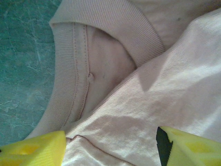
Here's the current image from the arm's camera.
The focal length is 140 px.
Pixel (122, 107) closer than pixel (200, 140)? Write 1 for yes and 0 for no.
0
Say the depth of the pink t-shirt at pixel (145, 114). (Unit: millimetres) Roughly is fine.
Approximately 110mm.
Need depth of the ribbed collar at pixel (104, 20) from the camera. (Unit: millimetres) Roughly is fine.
Somewhere near 95mm.
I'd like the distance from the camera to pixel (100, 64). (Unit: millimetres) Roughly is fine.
Looks like 103mm.
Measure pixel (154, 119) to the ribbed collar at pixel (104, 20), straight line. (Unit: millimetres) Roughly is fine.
Just about 85mm.
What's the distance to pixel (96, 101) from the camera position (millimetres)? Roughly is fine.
It's 109mm away.
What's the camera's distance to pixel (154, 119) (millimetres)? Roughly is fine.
Roughly 110mm from the viewpoint.
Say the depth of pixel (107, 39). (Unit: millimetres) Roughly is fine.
About 99mm.
